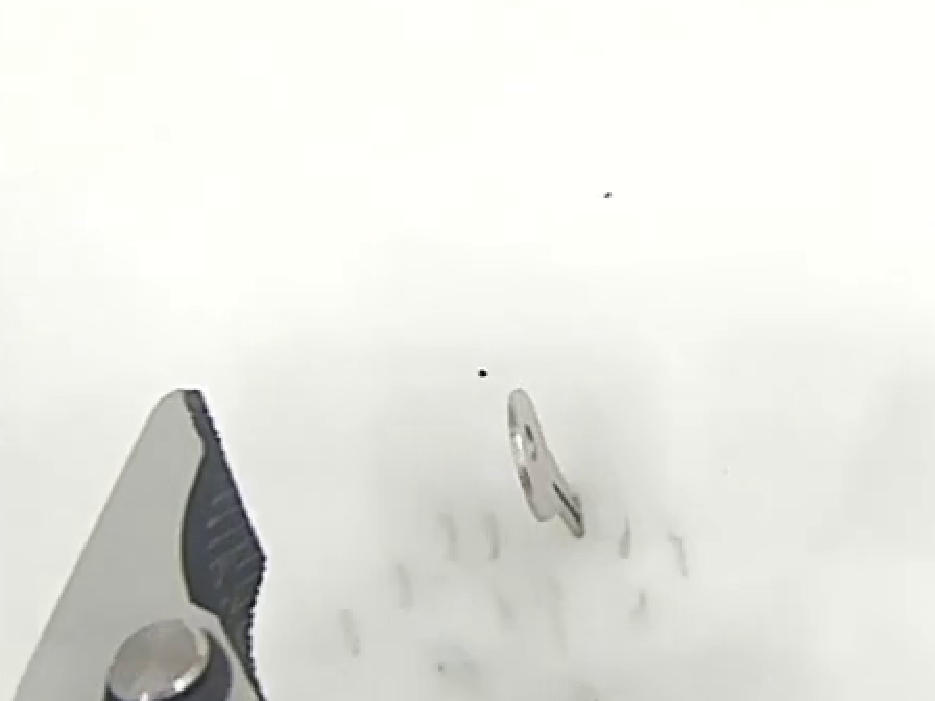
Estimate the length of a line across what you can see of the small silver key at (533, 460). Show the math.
Real span ≈ 2.2 cm
Opposite edges: (507, 408), (570, 535)
Span in the image = √((570 - 507)² + (535 - 408)²) = 142 px
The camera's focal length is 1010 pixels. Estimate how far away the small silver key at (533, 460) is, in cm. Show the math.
Distance = focal length · real span / span in the image = 1010 · 2.2 / 142 = 15.6 cm
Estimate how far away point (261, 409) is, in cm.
16.1
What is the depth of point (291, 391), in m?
0.161
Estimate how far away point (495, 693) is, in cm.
15.8
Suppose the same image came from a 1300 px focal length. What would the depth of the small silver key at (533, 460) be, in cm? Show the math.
Distance = focal length · real span / span in the image = 1300 · 2.2 / 142 = 20.1 cm
